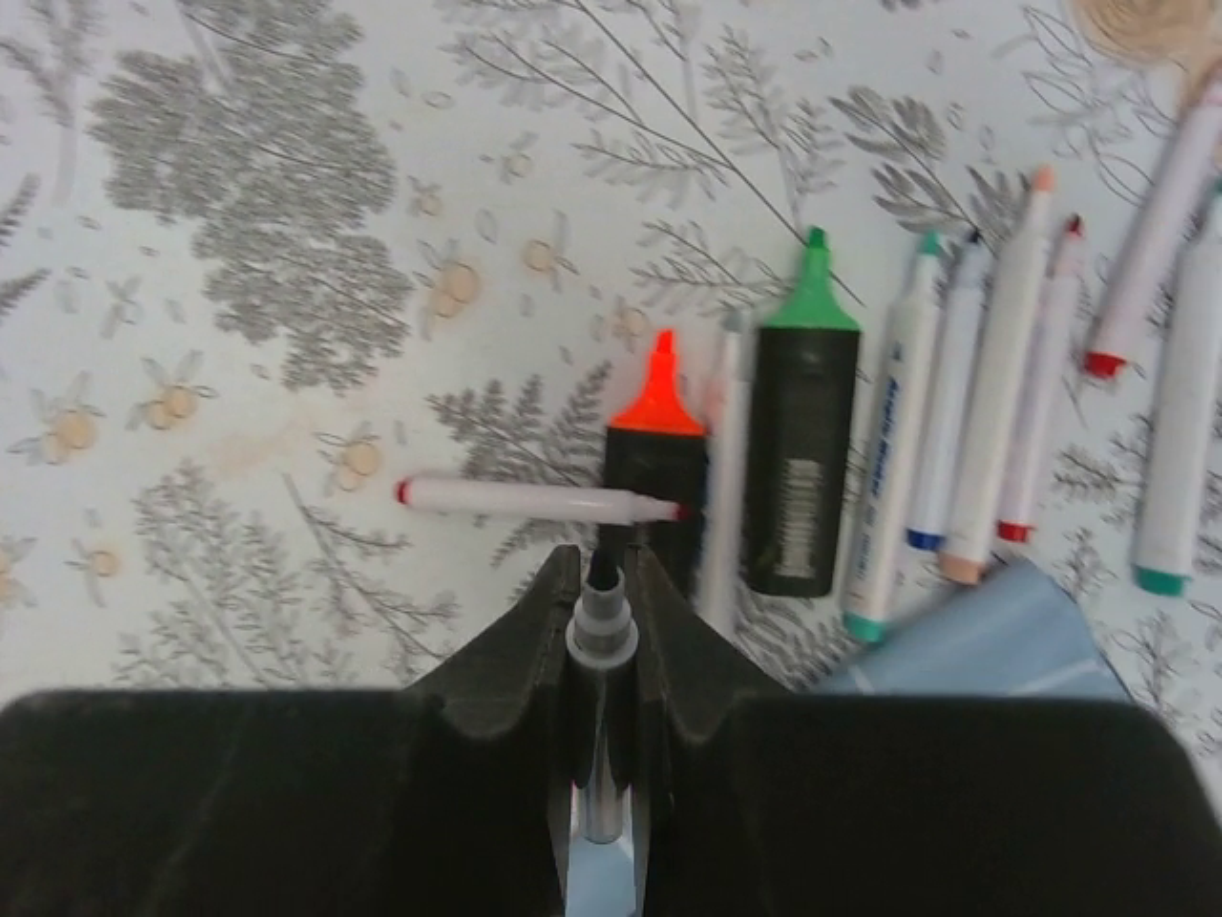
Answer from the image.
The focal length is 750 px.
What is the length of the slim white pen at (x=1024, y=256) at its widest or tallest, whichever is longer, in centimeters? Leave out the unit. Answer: 11.3
